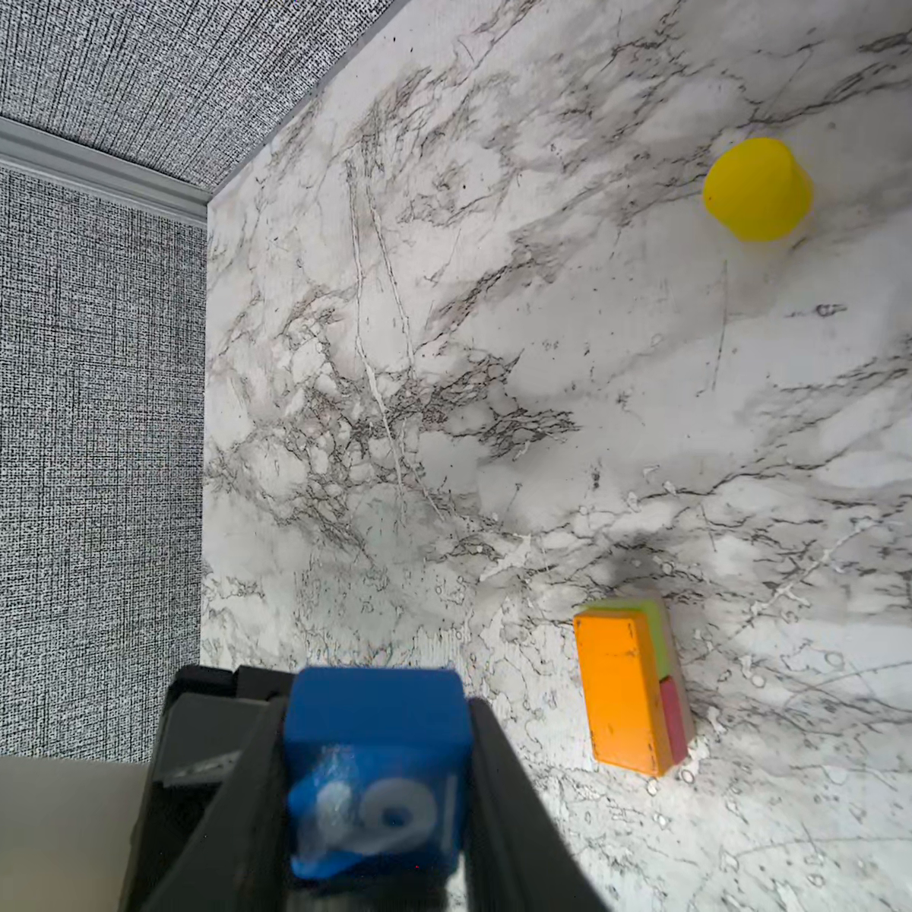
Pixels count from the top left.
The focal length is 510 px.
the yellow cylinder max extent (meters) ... 0.040
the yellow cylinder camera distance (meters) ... 0.193
